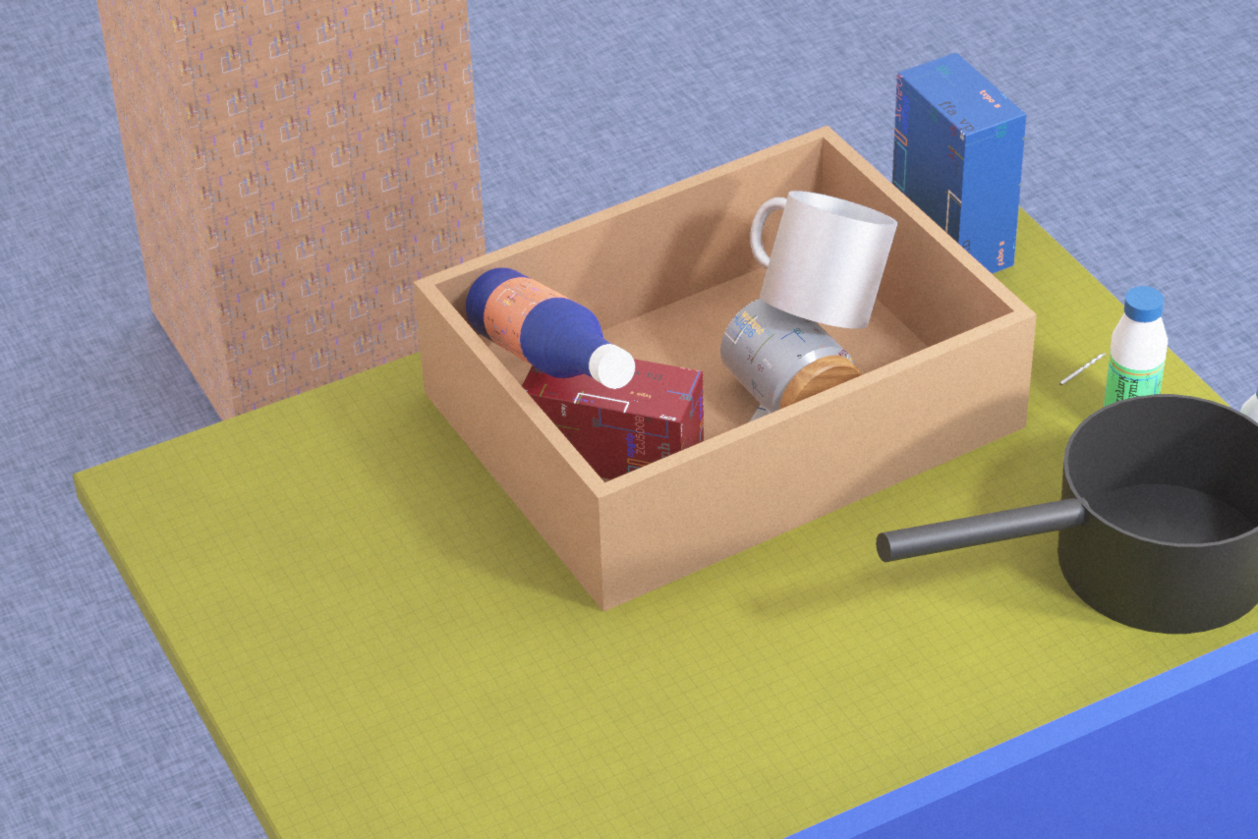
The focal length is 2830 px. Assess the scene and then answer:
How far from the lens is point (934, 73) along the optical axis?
2414 mm

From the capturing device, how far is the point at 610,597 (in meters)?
2.170

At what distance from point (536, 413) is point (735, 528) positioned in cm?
18.1

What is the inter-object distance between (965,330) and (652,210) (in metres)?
0.280

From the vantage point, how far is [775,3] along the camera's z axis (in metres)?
4.457

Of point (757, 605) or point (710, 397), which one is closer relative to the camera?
point (757, 605)

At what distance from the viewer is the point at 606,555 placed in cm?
213.8

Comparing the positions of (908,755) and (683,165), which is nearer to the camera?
(908,755)

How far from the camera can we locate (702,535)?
218.4 centimetres

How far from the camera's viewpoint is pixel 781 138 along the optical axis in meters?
4.191

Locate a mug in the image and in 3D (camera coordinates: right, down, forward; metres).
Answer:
[824, 257], at (0.155, -0.128, 2.246)

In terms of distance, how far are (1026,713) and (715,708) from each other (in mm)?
229

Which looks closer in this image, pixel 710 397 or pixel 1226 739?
pixel 1226 739

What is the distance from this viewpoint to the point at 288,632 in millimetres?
2168

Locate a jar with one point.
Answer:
[782,356]

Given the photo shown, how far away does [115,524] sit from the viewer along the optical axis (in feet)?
7.420

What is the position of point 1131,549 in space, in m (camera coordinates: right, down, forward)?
(0.372, 0.096, 2.096)

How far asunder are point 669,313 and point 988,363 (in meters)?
0.318

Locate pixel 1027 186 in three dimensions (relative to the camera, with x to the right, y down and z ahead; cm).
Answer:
(57.6, -33.7, 408.9)
